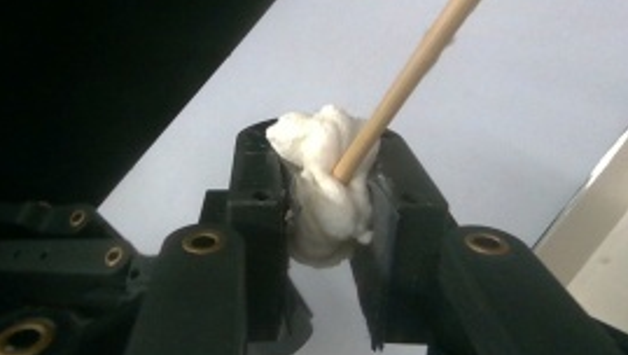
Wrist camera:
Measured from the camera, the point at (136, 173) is 16.4 in away.
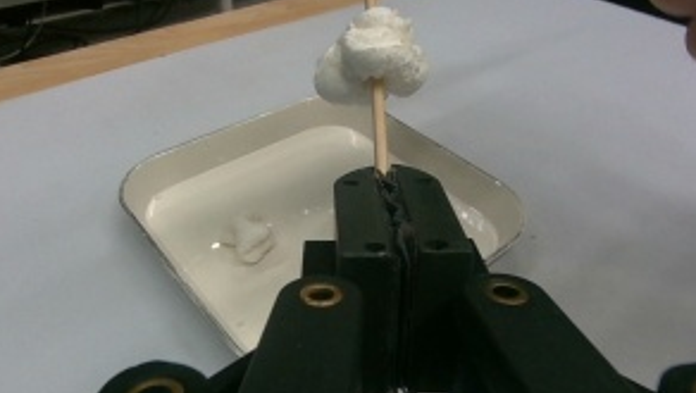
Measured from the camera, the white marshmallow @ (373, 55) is 6.8 in away.
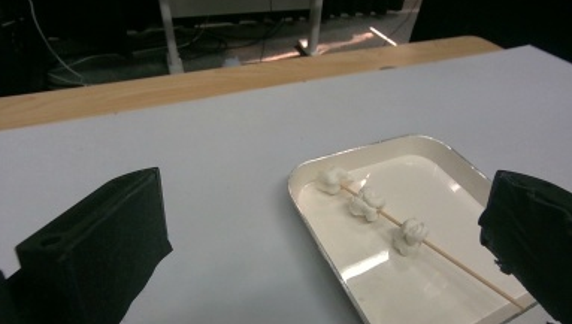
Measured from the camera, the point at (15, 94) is 47.1 in away.
